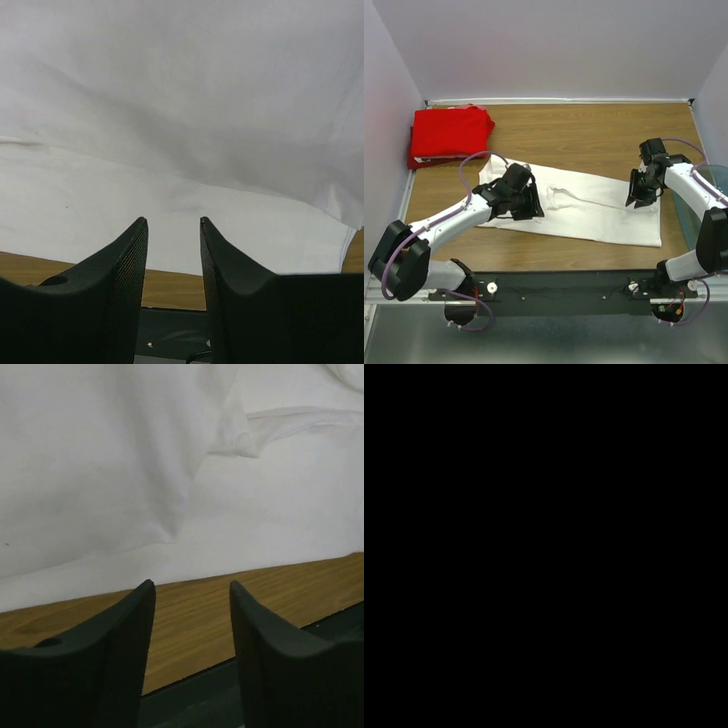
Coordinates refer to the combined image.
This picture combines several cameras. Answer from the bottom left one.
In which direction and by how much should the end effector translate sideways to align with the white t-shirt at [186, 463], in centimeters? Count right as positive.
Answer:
-0.4
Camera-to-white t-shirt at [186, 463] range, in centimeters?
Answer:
18.6
